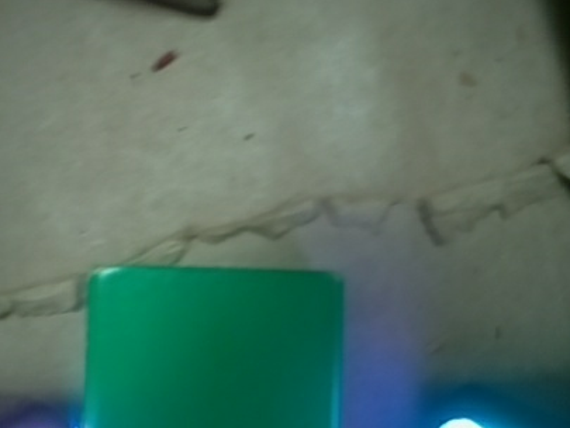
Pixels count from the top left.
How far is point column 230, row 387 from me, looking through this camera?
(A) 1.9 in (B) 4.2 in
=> A
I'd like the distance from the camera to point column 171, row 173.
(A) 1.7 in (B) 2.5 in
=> B
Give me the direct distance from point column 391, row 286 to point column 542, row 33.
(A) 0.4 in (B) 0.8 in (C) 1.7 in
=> C
